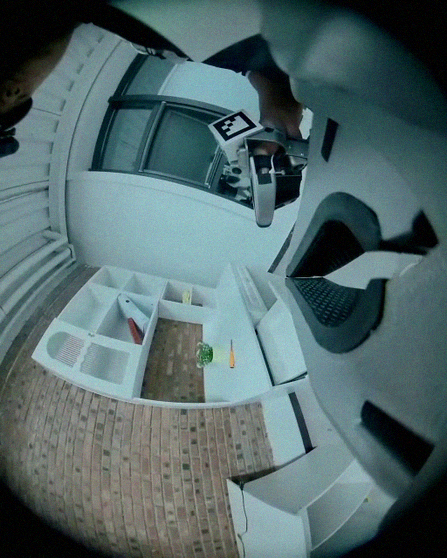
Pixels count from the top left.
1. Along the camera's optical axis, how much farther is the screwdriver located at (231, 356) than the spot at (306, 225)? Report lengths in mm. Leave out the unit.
619
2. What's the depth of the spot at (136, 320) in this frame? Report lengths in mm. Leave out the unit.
804
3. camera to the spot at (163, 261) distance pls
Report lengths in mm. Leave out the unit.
1391
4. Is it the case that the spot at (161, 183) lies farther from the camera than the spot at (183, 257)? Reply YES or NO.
NO
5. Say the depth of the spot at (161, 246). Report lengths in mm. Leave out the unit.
1296
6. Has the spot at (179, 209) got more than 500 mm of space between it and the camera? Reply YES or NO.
YES
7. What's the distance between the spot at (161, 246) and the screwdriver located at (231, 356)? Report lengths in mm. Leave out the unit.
1206
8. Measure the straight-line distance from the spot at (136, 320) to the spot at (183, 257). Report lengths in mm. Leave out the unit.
810
